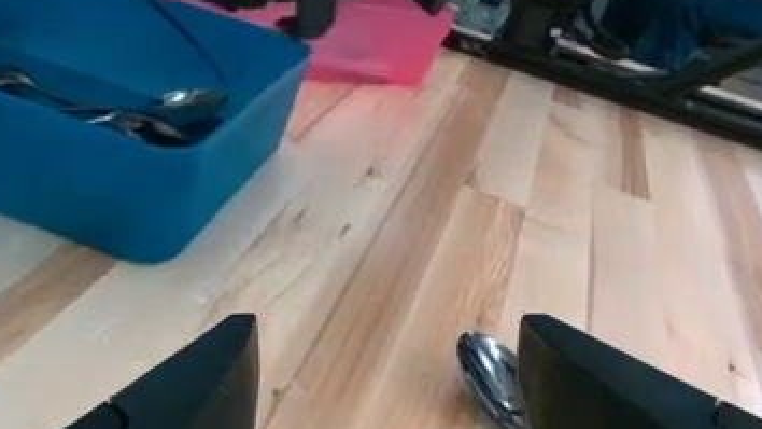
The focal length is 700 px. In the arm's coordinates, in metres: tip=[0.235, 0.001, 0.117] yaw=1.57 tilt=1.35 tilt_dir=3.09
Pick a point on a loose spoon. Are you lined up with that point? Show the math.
Loose spoon: pixel (496, 382)
Going straight down, the gripper lands: below the image
Offset right in the image ≈ 0.089 m
Offset up in the image ≈ 0.125 m
Image right, in the arm's axes = (cos(yaw), sin(yaw)) = (cos(1.57), sin(1.57)) = (0.001, 1.000)
Image up, in the arm's axes = (-sin(yaw), cos(yaw)) = (-1.000, 0.001)
Move = offset right × image right + offset up × image up = 0.089 × (0.001, 1.000) + 0.125 × (-1.000, 0.001) = (-0.125, 0.089) m
Goal = tip + move = (0.235, 0.001) + (-0.125, 0.089) = (0.110, 0.090) m
Distance to move = √((-0.125)² + 0.089²) = 0.153 m
Lined up (within 0.02 m)? 0.153 ≥ 0.02, so no
